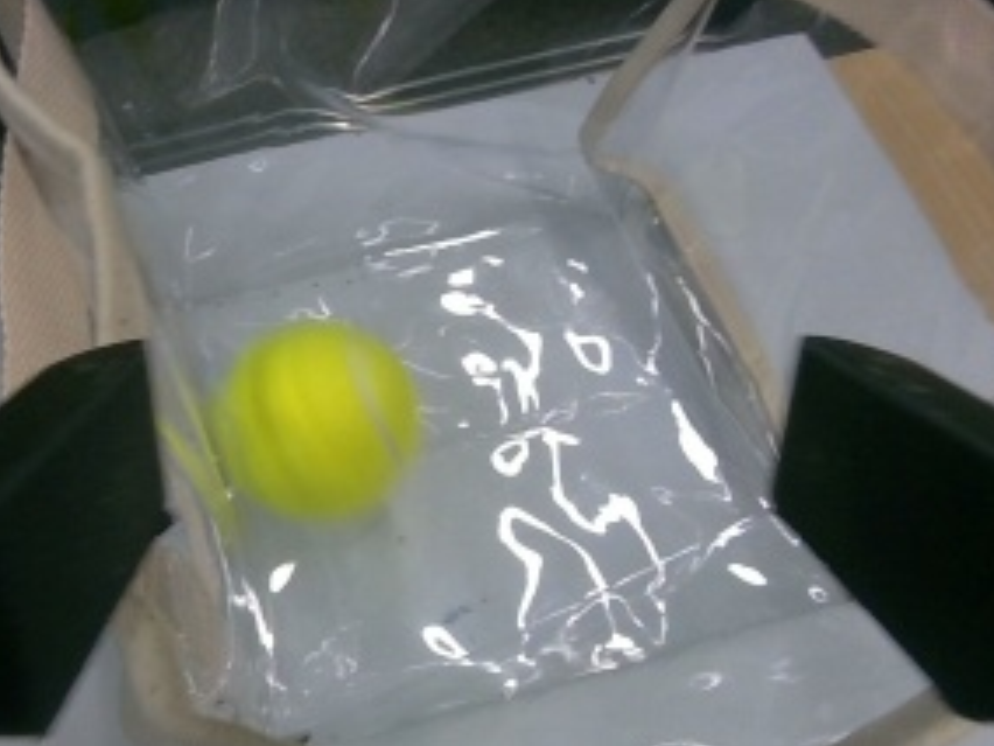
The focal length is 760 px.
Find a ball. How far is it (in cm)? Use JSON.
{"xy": [316, 415], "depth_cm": 28.6}
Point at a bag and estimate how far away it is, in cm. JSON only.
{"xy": [568, 635], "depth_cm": 29.5}
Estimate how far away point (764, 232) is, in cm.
35.3
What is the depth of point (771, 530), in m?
0.308
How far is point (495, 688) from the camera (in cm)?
28.8
